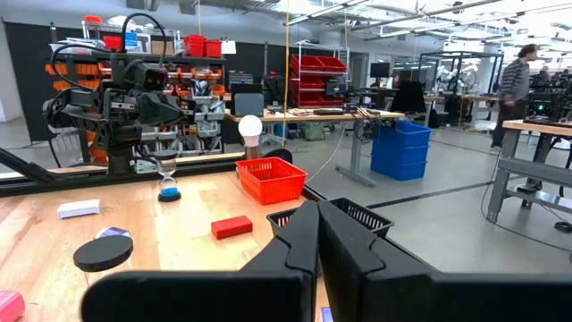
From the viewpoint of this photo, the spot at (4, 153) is 58 centimeters away.
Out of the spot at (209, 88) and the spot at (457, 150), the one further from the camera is the spot at (457, 150).
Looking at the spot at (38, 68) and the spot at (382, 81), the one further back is the spot at (382, 81).
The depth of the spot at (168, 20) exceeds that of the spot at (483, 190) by 141 centimeters.
